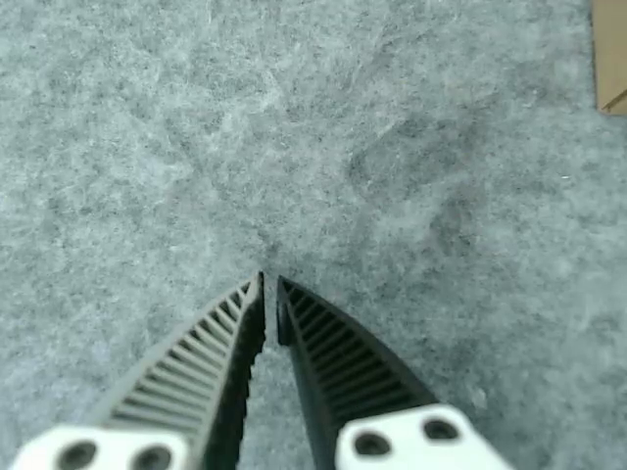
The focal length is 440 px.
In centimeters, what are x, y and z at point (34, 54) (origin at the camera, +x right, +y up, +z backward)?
(-10.1, 6.7, -16.0)

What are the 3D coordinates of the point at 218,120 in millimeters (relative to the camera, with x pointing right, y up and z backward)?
(-32, 41, -153)

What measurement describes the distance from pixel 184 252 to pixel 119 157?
0.135ft

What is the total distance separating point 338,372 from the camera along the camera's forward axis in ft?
0.305

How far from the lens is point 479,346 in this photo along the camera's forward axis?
0.137 m

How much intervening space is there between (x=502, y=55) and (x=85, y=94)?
148 mm

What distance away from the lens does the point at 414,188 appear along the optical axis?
148 millimetres

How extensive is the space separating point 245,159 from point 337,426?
0.098m

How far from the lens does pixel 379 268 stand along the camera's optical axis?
0.467 feet

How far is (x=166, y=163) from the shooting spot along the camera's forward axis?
0.495 ft

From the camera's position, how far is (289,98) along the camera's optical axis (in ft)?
0.507

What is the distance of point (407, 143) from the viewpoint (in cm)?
15.1

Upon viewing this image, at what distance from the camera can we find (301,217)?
5.75 inches

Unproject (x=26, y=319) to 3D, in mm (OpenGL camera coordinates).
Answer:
(-91, -25, -142)

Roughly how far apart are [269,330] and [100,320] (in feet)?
0.177

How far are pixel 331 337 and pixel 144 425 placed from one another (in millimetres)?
45

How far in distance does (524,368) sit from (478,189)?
0.058 m

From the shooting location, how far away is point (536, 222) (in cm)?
14.6
